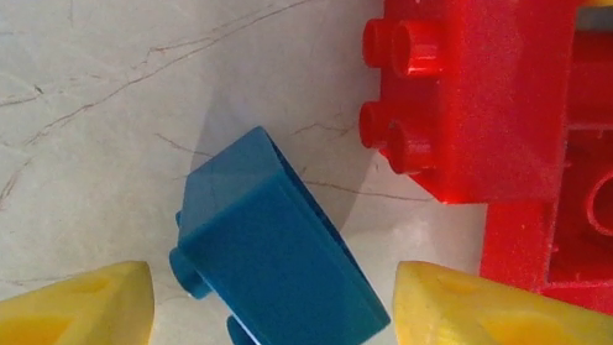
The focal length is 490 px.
Q: Would taping a card over the left half of the image leave the long red brick seen at (487, 4) mostly uncovered?
A: Yes
Q: If the arms must not cross, with one working from the image's left and the other from its right, which object goes to the left arm, the tilted blue brick seen at (277, 276) or the long red brick seen at (487, 4)?
A: The tilted blue brick
Q: If the image were displayed upside down on a monitor, which of the long red brick seen at (487, 4) or the tilted blue brick seen at (277, 276) would a viewer see further down the screen?
A: The long red brick
